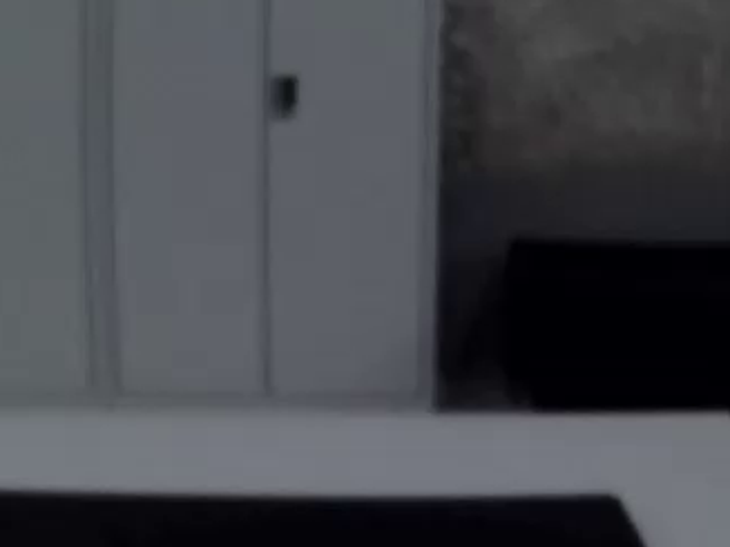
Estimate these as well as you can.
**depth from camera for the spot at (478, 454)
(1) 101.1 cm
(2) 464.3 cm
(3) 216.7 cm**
(1) 101.1 cm

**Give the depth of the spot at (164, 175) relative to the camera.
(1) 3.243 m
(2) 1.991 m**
(2) 1.991 m

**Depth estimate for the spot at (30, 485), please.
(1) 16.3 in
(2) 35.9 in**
(2) 35.9 in

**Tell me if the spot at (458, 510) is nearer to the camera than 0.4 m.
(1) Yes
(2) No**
(2) No

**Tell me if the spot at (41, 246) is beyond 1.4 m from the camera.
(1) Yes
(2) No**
(1) Yes

